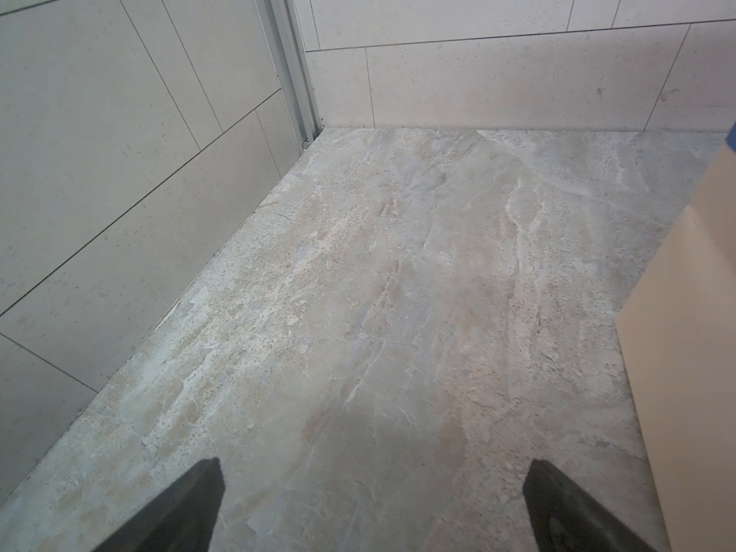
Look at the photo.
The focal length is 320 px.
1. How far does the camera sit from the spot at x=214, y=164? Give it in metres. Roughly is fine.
0.32 m
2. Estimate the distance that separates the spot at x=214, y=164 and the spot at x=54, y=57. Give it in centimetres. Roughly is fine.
12 cm
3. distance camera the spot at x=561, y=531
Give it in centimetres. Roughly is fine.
8 cm
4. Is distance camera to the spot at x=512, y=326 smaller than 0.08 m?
nope
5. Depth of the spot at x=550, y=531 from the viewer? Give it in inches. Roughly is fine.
3 in
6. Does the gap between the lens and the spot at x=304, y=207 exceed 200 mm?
yep
